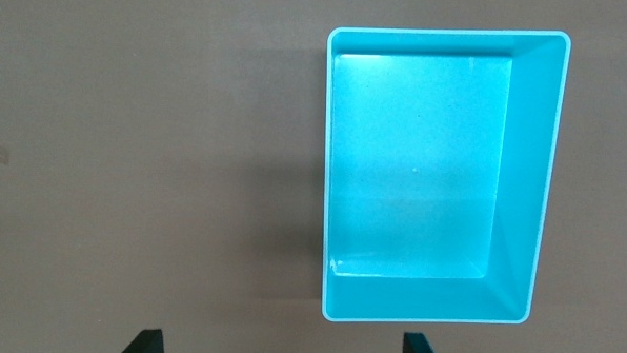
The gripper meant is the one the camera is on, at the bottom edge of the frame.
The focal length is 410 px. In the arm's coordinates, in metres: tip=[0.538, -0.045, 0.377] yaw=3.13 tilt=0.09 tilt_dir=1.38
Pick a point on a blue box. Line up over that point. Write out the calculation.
Blue box: pixel (443, 119)
Spot straight below the gripper: (307, 181)
Error right in the image ≈ 0.172 m
Error up in the image ≈ 0.078 m
Image right, in the arm's axes = (cos(yaw), sin(yaw)) = (cos(3.13), sin(3.13)) = (-1.000, 0.012)
Image up, in the arm's axes = (-sin(yaw), cos(yaw)) = (-0.012, -1.000)
Move = error right × image right + error up × image up = 0.172 × (-1.000, 0.012) + 0.078 × (-0.012, -1.000) = (-0.173, -0.076) m
Target = tip + move = (0.538, -0.045) + (-0.173, -0.076) = (0.365, -0.121) m
Distance to move = √((-0.173)² + (-0.076)²) = 0.189 m
Lined up before moving (within 0.02 m)? 0.189 ≥ 0.02, so no
